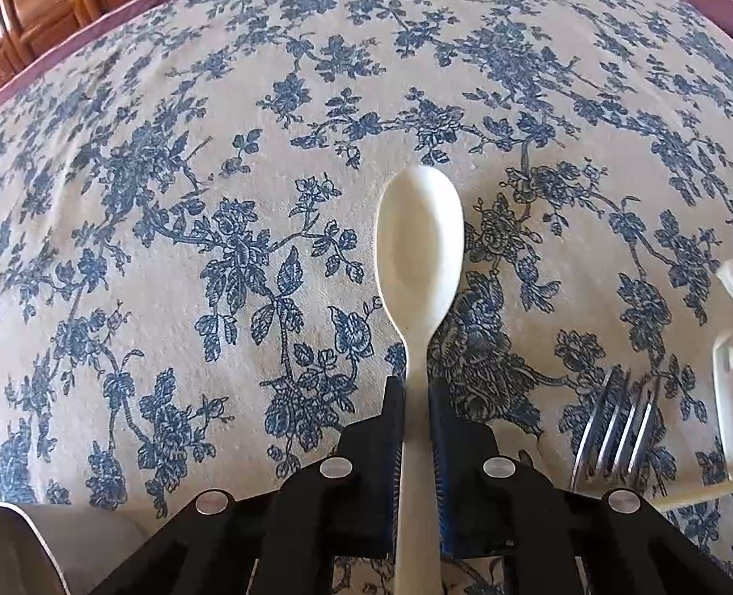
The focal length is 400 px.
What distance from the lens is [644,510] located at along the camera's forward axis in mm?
55

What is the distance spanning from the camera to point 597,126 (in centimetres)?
17.4

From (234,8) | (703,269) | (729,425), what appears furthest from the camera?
(234,8)

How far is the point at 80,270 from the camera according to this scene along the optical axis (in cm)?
17.3

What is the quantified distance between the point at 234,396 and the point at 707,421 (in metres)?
0.182

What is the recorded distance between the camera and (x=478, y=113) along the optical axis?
0.598ft

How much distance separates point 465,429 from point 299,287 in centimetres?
8.6

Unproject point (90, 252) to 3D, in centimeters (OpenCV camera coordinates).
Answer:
(-14.8, -2.3, 17.7)

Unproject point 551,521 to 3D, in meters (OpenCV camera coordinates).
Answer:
(0.032, 0.040, 0.058)

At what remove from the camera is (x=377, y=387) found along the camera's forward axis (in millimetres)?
135

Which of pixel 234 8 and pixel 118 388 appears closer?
pixel 118 388

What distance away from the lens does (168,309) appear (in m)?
0.157

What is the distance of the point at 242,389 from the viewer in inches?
5.50

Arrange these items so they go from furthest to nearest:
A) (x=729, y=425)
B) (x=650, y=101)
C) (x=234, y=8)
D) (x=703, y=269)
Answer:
(x=234, y=8), (x=650, y=101), (x=703, y=269), (x=729, y=425)

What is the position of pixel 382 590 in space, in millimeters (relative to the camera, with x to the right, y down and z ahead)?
(2, 96, 106)

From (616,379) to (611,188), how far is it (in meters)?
0.091

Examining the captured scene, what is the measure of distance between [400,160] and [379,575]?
166 mm

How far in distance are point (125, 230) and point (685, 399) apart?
0.265 m

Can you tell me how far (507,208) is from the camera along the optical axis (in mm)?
158

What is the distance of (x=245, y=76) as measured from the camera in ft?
0.723

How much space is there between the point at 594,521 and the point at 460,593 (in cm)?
6.8

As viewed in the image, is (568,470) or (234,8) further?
(234,8)
